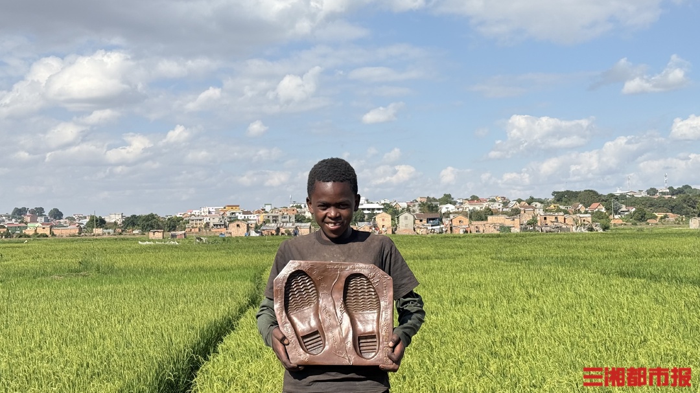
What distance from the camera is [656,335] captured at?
6109mm

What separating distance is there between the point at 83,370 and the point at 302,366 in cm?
335

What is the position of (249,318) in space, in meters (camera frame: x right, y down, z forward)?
(-1.25, 1.51, 7.89)

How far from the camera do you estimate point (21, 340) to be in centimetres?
639

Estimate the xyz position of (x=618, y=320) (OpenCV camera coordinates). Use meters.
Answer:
(3.03, 1.40, 7.19)

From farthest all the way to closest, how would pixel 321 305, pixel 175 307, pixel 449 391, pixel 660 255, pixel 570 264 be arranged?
pixel 660 255 → pixel 570 264 → pixel 175 307 → pixel 449 391 → pixel 321 305

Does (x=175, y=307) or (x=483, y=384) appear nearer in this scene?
(x=483, y=384)

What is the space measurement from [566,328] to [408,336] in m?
4.81

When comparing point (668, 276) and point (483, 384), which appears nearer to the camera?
point (483, 384)

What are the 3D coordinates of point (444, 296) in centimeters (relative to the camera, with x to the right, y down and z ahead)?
(145, 152, 971)

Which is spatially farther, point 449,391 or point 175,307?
point 175,307

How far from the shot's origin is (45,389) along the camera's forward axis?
4.41 metres

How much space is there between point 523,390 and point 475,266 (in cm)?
1200

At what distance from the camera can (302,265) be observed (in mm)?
2205

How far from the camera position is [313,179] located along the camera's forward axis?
2.36 m

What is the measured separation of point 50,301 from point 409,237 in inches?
1266

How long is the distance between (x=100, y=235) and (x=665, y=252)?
54.7 meters

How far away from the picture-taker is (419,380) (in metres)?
4.72

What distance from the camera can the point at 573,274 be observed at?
44.8 feet

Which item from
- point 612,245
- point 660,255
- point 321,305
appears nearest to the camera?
point 321,305

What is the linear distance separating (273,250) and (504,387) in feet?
72.7

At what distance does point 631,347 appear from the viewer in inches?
223

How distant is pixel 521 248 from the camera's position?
2561cm
